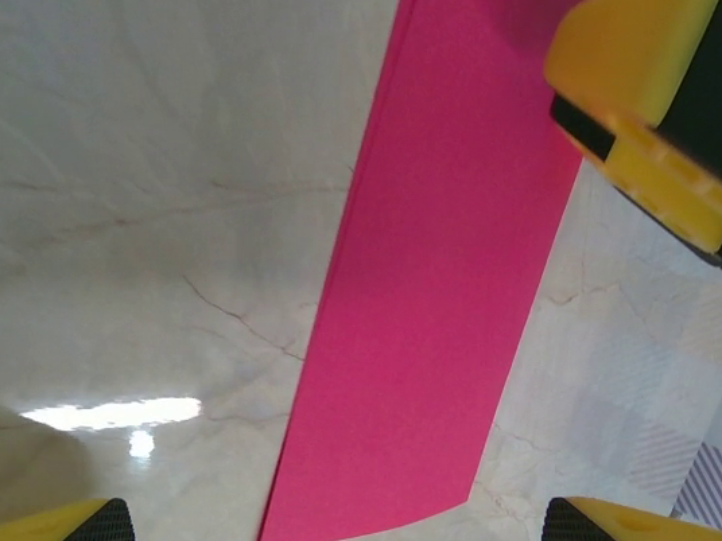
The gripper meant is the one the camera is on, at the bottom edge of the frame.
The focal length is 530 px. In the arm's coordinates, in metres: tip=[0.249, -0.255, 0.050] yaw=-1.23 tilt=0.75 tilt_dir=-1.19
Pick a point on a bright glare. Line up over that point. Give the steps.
Bright glare: at (167, 409)
Spot straight below the gripper: (231, 441)
Gap right in the picture ≈ -0.013 m
Gap up in the picture ≈ 0.014 m
Picture right, in the arm's axes = (cos(yaw), sin(yaw)) = (cos(-1.23), sin(-1.23)) = (0.334, -0.942)
Picture up, in the arm's axes = (-sin(yaw), cos(yaw)) = (0.942, 0.334)
Move = gap right × picture right + gap up × picture up = -0.013 × (0.334, -0.942) + 0.014 × (0.942, 0.334) = (0.009, 0.017) m
New position = tip + move = (0.249, -0.255) + (0.009, 0.017) = (0.258, -0.238) m
Distance to move = √(0.009² + 0.017²) = 0.019 m
Lined up before the move (within 0.02 m)? 0.019 < 0.02, so yes
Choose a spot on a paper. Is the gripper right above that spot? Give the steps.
Paper: at (466, 171)
Spot straight below the gripper: (231, 441)
Gap right in the picture ≈ 0.075 m
Gap up in the picture ≈ 0.049 m
Picture right, in the arm's axes = (cos(yaw), sin(yaw)) = (cos(-1.23), sin(-1.23)) = (0.334, -0.942)
Picture up, in the arm's axes = (-sin(yaw), cos(yaw)) = (0.942, 0.334)
Move = gap right × picture right + gap up × picture up = 0.075 × (0.334, -0.942) + 0.049 × (0.942, 0.334) = (0.071, -0.054) m
New position = tip + move = (0.249, -0.255) + (0.071, -0.054) = (0.320, -0.309) m
Distance to move = √(0.071² + (-0.054)²) = 0.089 m
Lined up (within 0.02 m)? 0.089 ≥ 0.02, so no
